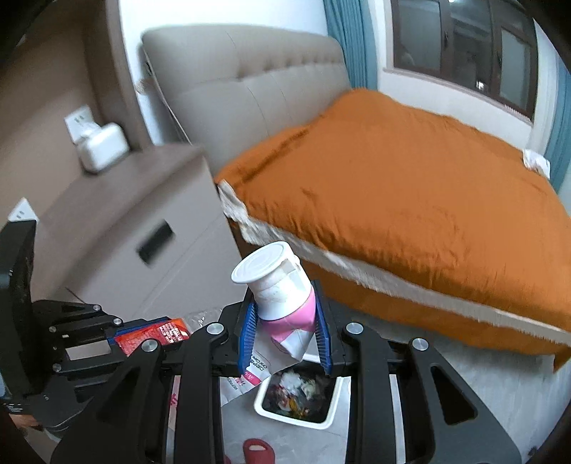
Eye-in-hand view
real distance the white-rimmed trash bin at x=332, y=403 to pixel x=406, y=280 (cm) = 39.0
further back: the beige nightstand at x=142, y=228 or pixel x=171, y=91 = pixel x=171, y=91
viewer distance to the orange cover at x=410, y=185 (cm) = 64.5
